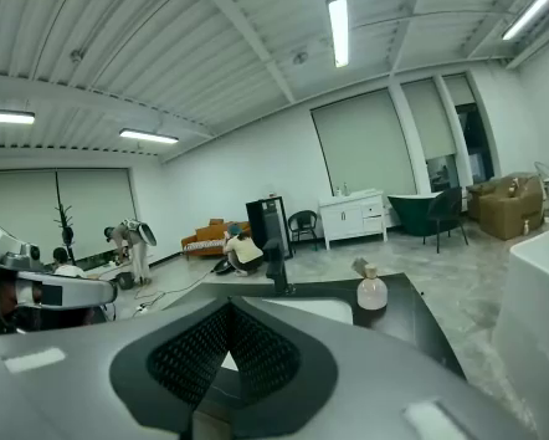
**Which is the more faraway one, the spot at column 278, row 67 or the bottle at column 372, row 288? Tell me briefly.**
My answer is the spot at column 278, row 67.

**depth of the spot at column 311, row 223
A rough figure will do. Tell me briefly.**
Roughly 336 centimeters.

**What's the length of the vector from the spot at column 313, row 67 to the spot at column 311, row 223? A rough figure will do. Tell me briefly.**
approx 251 centimeters

